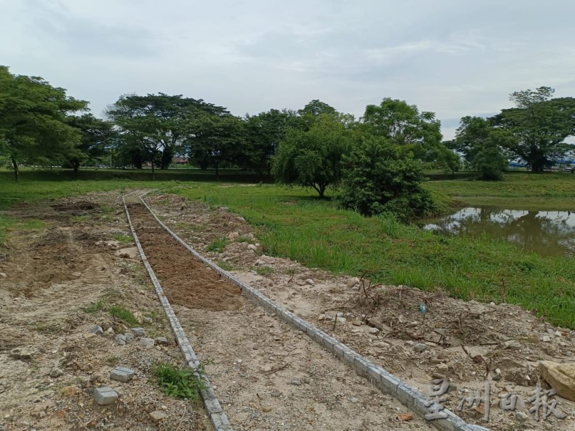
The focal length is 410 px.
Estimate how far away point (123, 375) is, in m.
3.641
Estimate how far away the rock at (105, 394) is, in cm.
326.4
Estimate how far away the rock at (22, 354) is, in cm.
401.2
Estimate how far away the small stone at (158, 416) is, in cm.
314.2
